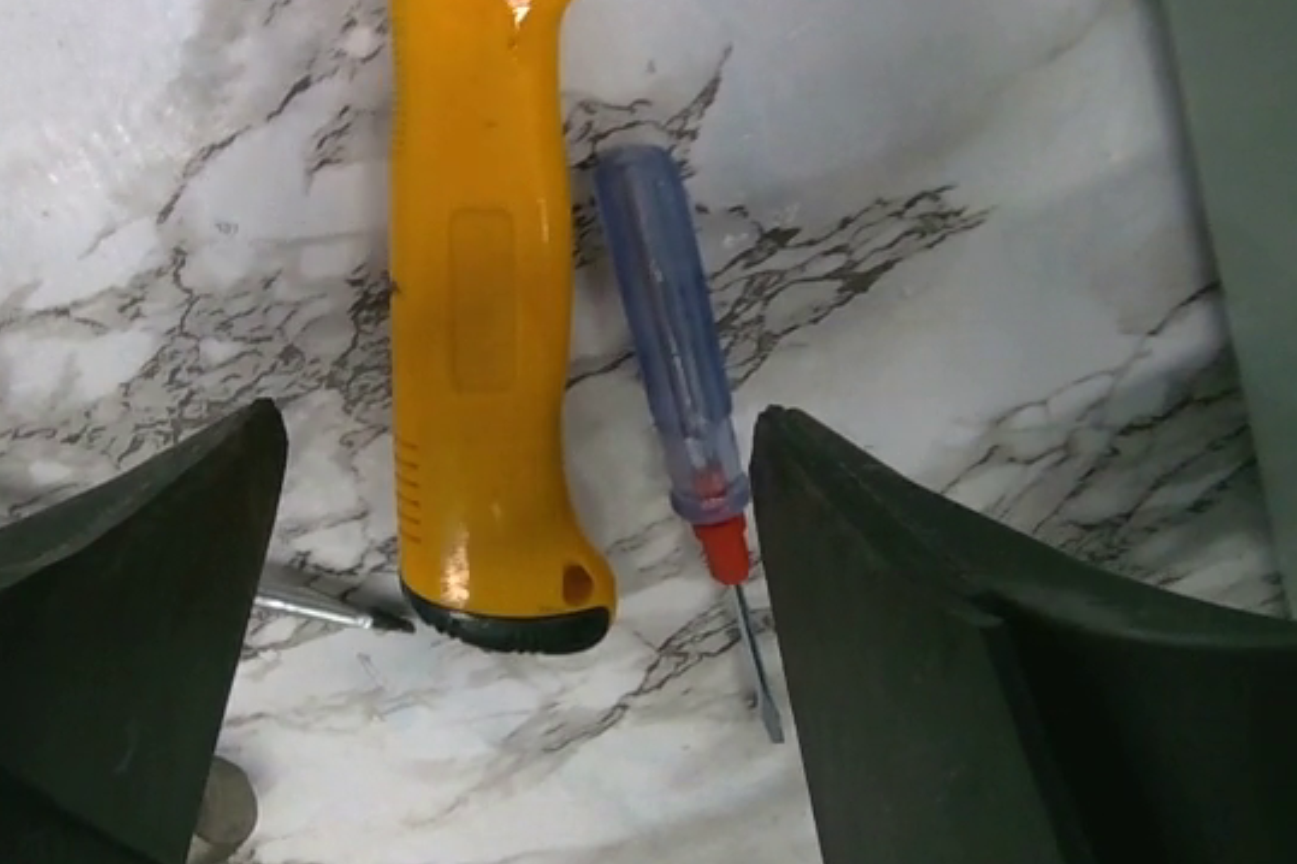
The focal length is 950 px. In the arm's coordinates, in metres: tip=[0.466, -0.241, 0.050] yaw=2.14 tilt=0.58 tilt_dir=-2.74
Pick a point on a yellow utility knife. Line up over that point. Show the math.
Yellow utility knife: pixel (499, 564)
Spot straight below the gripper: (518, 412)
Error right in the picture: about -0.003 m
Error up in the picture: about -0.028 m
Picture right, in the arm's axes = (cos(yaw), sin(yaw)) = (cos(2.14), sin(2.14)) = (-0.539, 0.842)
Picture up, in the arm's axes = (-sin(yaw), cos(yaw)) = (-0.842, -0.539)
Move = error right * picture right + error up * picture up = -0.003 * (-0.539, 0.842) + (-0.028) * (-0.842, -0.539) = (0.025, 0.013) m
Target = tip + move = (0.466, -0.241) + (0.025, 0.013) = (0.491, -0.228) m
Length of the move = sqrt(0.025^2 + 0.013^2) = 0.028 m
Lined up to begin with (within 0.02 m)? 0.028 >= 0.02, so no
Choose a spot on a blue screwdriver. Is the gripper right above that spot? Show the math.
Blue screwdriver: pixel (643, 203)
Spot straight below the gripper: (518, 412)
Error right in the picture: about 0.022 m
Error up in the picture: about 0.034 m
Picture right, in the arm's axes = (cos(yaw), sin(yaw)) = (cos(2.14), sin(2.14)) = (-0.539, 0.842)
Picture up, in the arm's axes = (-sin(yaw), cos(yaw)) = (-0.842, -0.539)
Move = error right * picture right + error up * picture up = 0.022 * (-0.539, 0.842) + 0.034 * (-0.842, -0.539) = (-0.040, 0.000) m
Target = tip + move = (0.466, -0.241) + (-0.040, 0.000) = (0.426, -0.241) m
Length of the move = sqrt((-0.040)^2 + 0.000^2) = 0.040 m
Lined up (within 0.02 m)? 0.040 >= 0.02, so no
